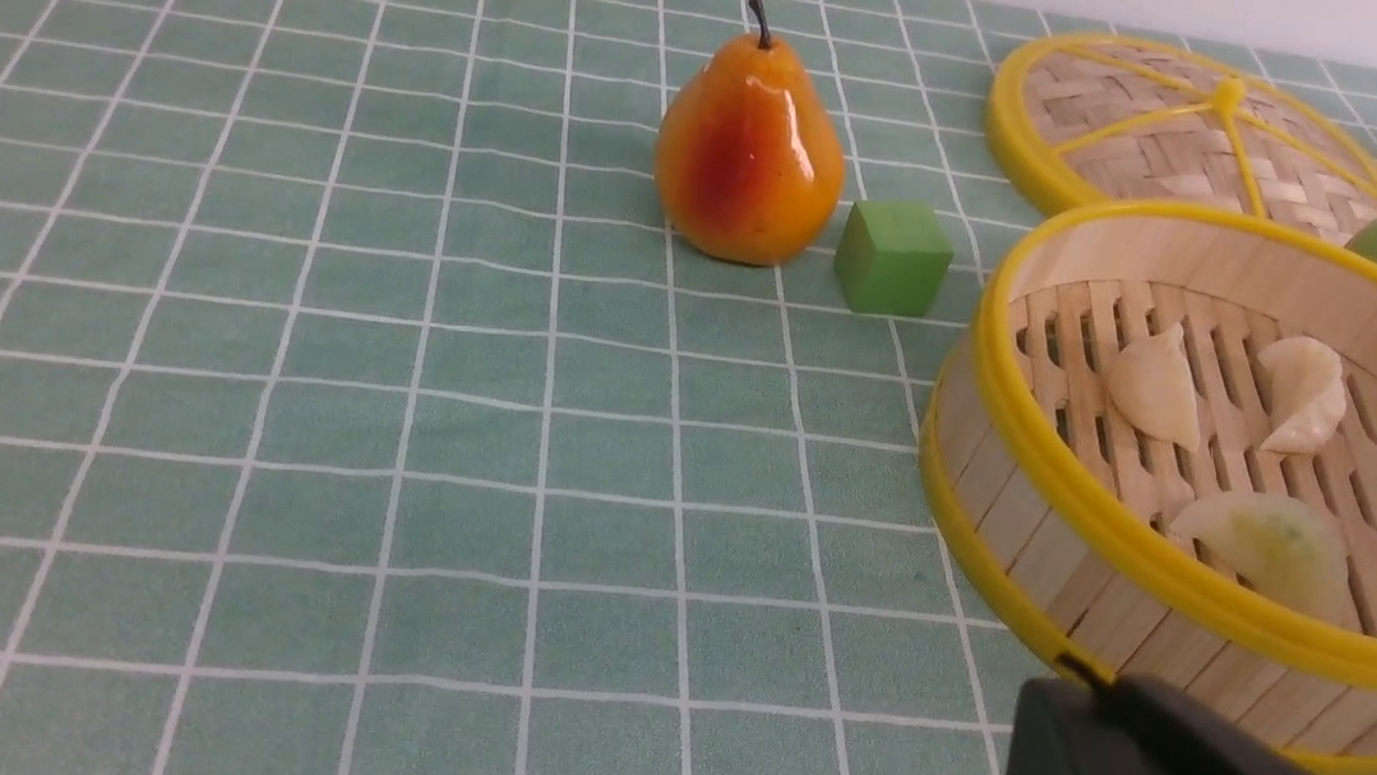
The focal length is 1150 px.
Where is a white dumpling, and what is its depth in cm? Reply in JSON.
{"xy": [1149, 391], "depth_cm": 42.2}
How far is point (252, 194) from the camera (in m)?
0.472
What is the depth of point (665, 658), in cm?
35.5
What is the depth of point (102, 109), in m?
0.493
